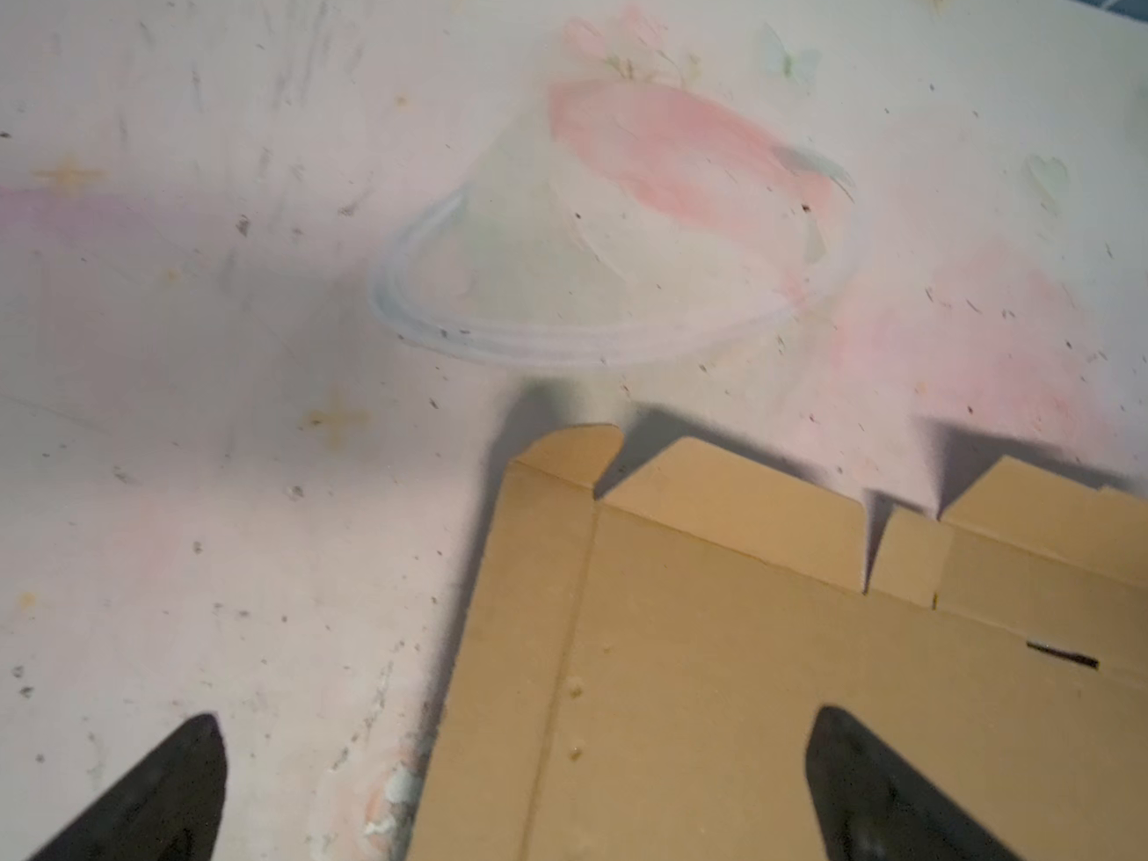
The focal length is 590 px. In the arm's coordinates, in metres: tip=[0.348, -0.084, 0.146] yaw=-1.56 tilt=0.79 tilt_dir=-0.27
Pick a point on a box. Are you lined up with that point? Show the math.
Box: pixel (678, 615)
Going straight down, the gripper lands at: (404, 646)
Error right in the picture ≈ 0.114 m
Error up in the picture ≈ 0.008 m
Picture right, in the arm's axes = (cos(yaw), sin(yaw)) = (cos(-1.56), sin(-1.56)) = (0.011, -1.000)
Picture up, in the arm's axes = (-sin(yaw), cos(yaw)) = (1.000, 0.011)
Move = error right × picture right + error up × picture up = 0.114 × (0.011, -1.000) + 0.008 × (1.000, 0.011) = (0.009, -0.114) m
New position = tip + move = (0.348, -0.084) + (0.009, -0.114) = (0.357, -0.198) m
Length of the move = √(0.009² + (-0.114)²) = 0.114 m
Lined up (within 0.02 m)? 0.114 ≥ 0.02, so no
